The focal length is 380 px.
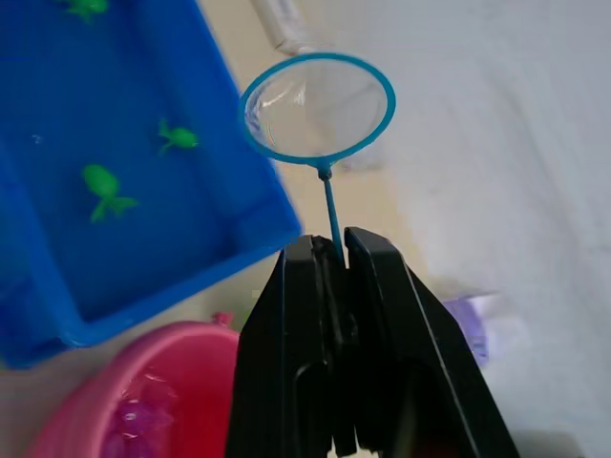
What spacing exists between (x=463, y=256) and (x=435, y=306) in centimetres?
71.0

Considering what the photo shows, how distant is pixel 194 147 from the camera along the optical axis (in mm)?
339

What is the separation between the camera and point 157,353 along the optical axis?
17.2 centimetres

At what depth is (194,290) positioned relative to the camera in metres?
0.214

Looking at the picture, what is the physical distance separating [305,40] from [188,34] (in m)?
0.390

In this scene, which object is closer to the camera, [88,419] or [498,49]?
[88,419]

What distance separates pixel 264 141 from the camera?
7.05 inches

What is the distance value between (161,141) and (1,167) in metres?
0.172

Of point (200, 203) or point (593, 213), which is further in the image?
point (593, 213)

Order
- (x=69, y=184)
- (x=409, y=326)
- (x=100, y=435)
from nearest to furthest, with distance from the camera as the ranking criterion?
(x=409, y=326) → (x=100, y=435) → (x=69, y=184)

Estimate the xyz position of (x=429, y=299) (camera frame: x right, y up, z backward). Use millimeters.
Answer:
(22, -13, -66)

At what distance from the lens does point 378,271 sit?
6.9 cm

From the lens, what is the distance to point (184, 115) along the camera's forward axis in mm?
338

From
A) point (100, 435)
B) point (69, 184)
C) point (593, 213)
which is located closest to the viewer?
point (100, 435)

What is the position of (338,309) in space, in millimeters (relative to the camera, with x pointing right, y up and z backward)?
(6, -16, -71)

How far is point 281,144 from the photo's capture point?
0.179 meters

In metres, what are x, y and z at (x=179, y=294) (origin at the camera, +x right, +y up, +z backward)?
(-0.070, -0.038, -0.206)

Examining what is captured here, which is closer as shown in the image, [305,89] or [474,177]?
[305,89]

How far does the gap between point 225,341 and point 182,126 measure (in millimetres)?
219

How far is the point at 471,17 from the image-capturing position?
25.01 inches

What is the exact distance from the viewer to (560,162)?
2.013 feet

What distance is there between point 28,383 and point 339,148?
0.207m

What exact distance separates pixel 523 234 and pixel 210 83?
23.44 inches
